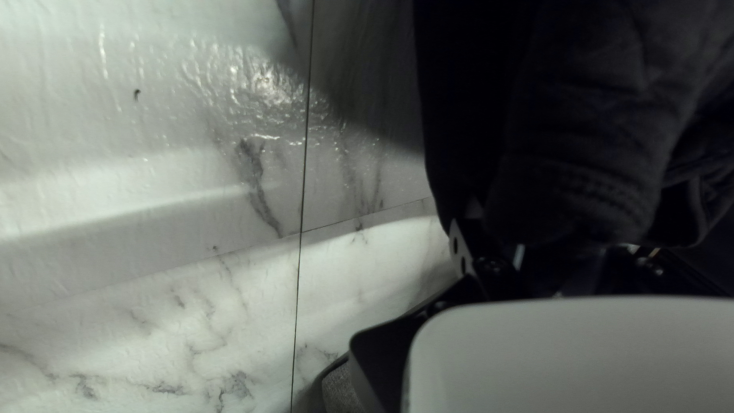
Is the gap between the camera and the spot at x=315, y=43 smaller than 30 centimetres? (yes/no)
Yes

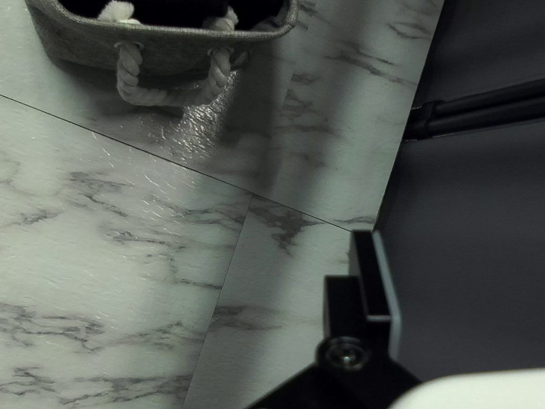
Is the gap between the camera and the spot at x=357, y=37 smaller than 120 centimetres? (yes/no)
Yes

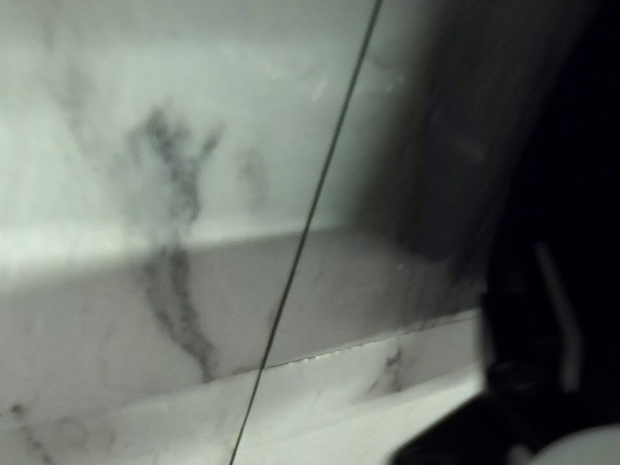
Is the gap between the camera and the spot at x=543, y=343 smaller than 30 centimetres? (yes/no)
Yes

